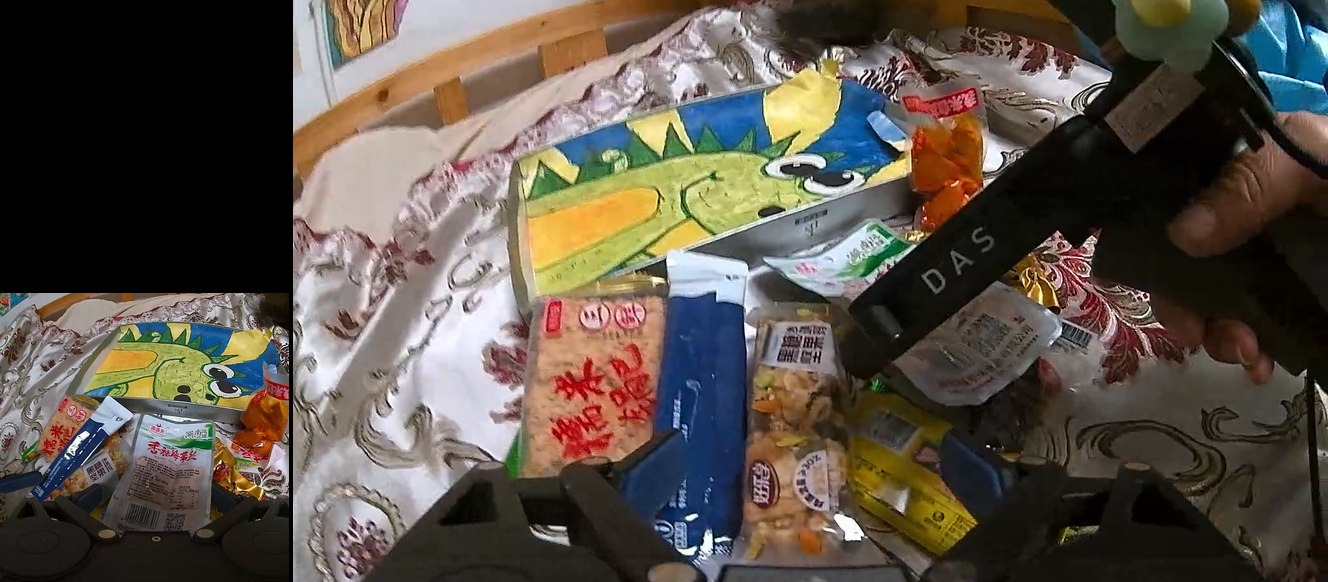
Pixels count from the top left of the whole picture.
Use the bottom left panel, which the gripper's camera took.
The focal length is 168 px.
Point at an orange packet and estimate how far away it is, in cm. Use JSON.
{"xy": [264, 416], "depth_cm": 14.8}
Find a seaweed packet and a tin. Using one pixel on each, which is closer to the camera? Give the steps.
Seaweed packet: at (168, 465), depth ≈ 18.2 cm
Tin: at (177, 406), depth ≈ 20.4 cm
Comparison: 18.2 < 20.4
Closer to the camera: seaweed packet
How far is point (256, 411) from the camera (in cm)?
15.5
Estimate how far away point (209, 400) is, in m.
0.23
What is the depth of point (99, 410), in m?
0.20
